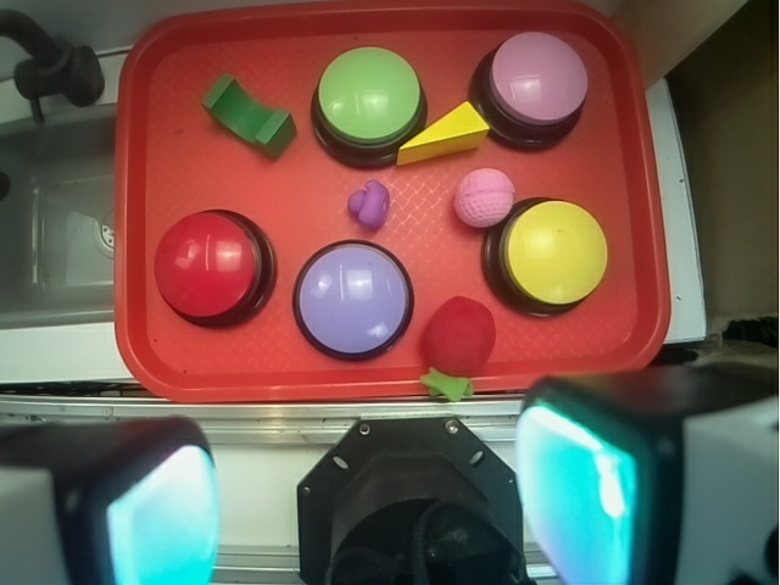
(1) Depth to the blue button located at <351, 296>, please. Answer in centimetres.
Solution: ~26.5 centimetres.
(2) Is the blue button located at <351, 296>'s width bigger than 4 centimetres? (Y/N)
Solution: Y.
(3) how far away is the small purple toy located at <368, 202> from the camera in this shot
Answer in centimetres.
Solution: ~27.5 centimetres.
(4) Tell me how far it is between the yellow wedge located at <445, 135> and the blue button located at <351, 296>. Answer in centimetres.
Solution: ~12.9 centimetres.
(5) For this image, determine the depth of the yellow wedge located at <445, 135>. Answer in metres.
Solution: ~0.276 metres.
